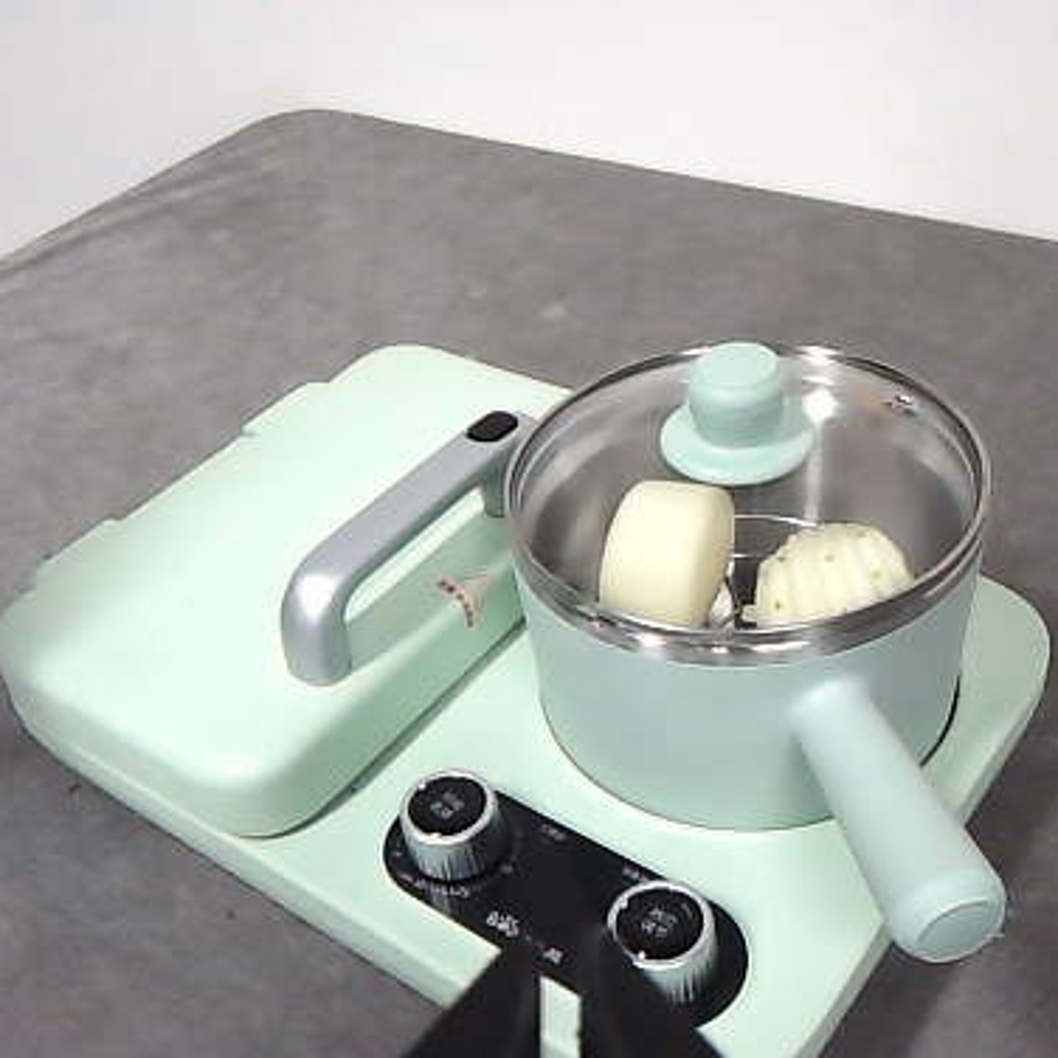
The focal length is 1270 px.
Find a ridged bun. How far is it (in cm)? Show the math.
Pixel: (834, 575)
Edge pixels: (756, 592), (899, 548)
Span in the image = √((899 - 756)² + (592 - 548)²) = 150 px
Real span ≈ 4.9 cm
Distance = focal length · real span / span in the image = 1270 · 4.9 / 150 = 41.5 cm
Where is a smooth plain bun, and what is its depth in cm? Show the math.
Pixel: (665, 547)
Edge pixels: (605, 539), (726, 563)
Span in the image = √((726 - 605)² + (563 - 539)²) = 123 px
Real span ≈ 4.3 cm
Distance = focal length · real span / span in the image = 1270 · 4.3 / 123 = 44.4 cm
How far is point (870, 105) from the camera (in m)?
0.818
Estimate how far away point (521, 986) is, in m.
0.109
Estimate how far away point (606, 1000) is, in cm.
10.5
